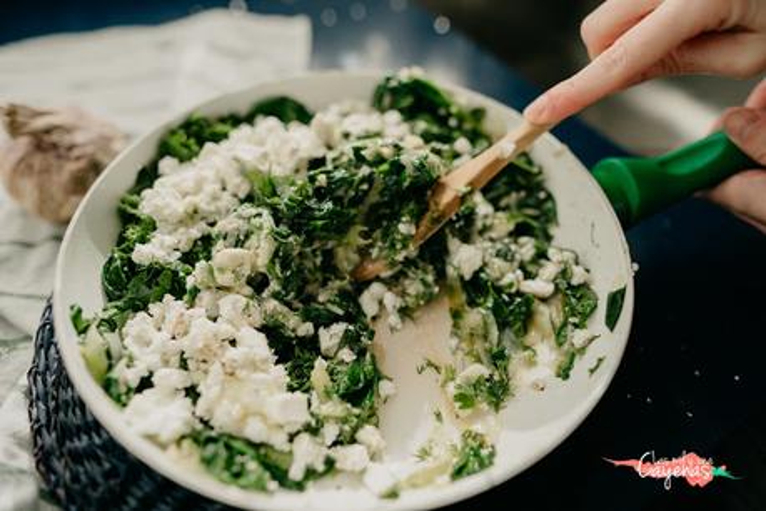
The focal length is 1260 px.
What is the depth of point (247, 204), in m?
0.542
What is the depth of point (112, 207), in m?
0.554
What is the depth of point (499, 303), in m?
0.549
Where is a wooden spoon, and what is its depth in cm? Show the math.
Location: (461, 187)
Edges: (354, 279), (536, 124)
Size in pixels = sqrt((536 - 354)^2 + (279 - 124)^2) = 239 px
Physical size: about 10.5 cm
Depth = focal length * physical size / size in pixels = 1260 * 10.5 / 239 = 55.4 cm
